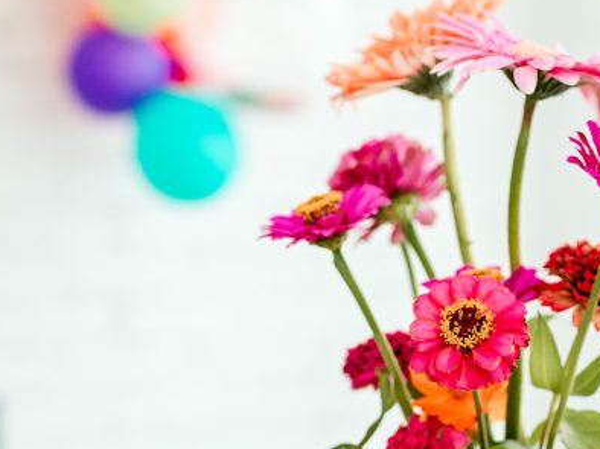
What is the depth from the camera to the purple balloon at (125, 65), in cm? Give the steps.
Edge pixels: (65, 71), (172, 71)
Real size across the view: about 18.0 cm
Size in pixels = 172 - 65 = 107 px
Focal length: about 1560 px
Distance = focal length * real size / size in pixels = 1560 * 18.0 / 107 = 262.4 cm
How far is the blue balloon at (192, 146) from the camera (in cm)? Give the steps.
Edge pixels: (184, 92), (184, 203)
Real size across the view: about 18.7 cm
Size in pixels = 203 - 92 = 111 px
Distance = focal length * real size / size in pixels = 1560 * 18.7 / 111 = 262.8 cm
